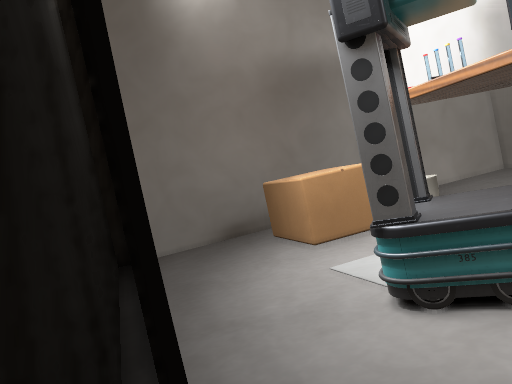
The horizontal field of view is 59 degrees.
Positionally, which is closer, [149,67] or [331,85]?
[149,67]

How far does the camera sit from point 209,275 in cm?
254.4

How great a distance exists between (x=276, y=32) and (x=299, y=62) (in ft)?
1.086

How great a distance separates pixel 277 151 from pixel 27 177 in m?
3.480

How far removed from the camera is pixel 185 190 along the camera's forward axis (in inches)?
148.03

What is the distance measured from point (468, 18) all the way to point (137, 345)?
3.097 m

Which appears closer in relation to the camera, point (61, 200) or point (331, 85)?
point (61, 200)

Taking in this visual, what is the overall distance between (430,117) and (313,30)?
4.763ft

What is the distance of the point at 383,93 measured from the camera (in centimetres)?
132.4

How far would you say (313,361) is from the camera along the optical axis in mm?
1181

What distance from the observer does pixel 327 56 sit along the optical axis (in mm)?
4168

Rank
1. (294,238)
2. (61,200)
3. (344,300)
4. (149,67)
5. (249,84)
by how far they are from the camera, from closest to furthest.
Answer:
(61,200) → (344,300) → (294,238) → (149,67) → (249,84)

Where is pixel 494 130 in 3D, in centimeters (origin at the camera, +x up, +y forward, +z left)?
(63.9, 471.4, -247.9)

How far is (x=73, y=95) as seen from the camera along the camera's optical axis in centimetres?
256.6

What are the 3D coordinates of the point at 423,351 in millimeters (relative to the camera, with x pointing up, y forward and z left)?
(-389, 1105, -408)

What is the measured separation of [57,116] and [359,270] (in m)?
1.328

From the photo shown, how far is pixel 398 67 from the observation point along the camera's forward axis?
162.3 centimetres

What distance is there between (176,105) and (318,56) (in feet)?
4.559

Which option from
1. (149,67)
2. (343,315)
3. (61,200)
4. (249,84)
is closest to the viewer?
(61,200)

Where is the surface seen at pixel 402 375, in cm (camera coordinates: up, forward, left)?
(-41.0, 101.4, -32.8)

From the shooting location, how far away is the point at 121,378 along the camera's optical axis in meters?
1.343

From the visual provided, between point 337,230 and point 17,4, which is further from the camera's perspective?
point 337,230

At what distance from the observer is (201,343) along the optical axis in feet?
4.893
